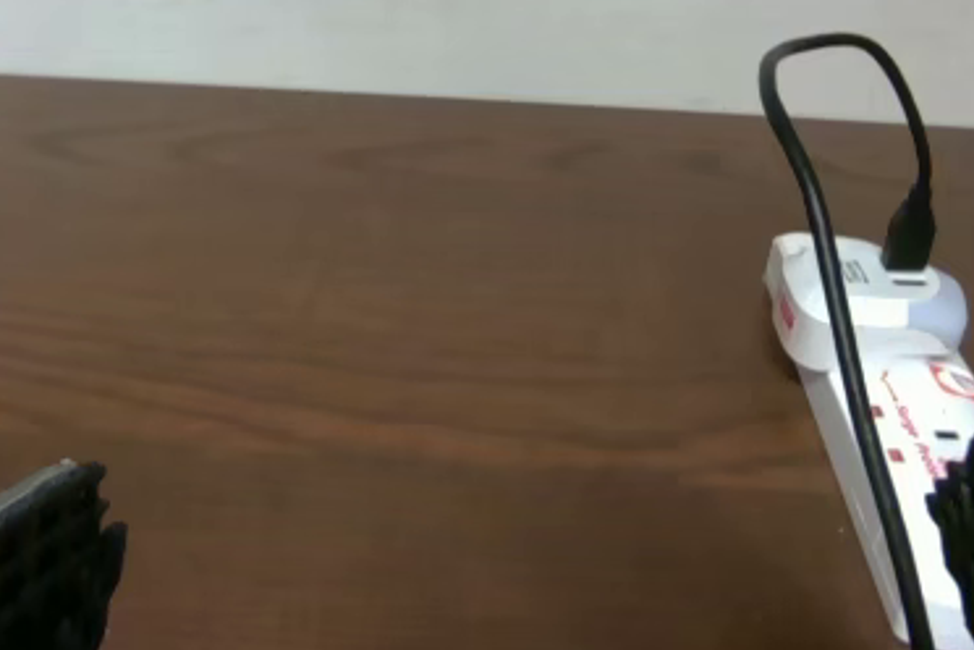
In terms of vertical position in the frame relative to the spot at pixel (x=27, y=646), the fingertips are further up.
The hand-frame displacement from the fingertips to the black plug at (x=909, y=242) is 16.0 centimeters right, 7.6 centimeters down and 23.3 centimeters forward.
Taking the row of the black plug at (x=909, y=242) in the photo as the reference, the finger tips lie below it.
